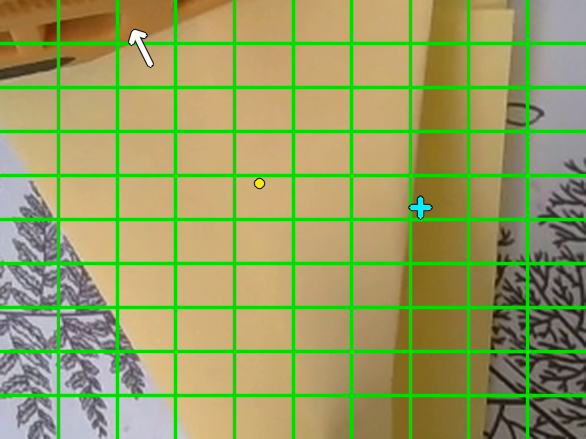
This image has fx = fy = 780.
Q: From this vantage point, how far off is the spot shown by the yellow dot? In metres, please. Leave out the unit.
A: 0.103
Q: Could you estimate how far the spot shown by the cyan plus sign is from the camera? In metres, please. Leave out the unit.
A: 0.091
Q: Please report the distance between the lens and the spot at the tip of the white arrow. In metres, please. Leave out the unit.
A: 0.102
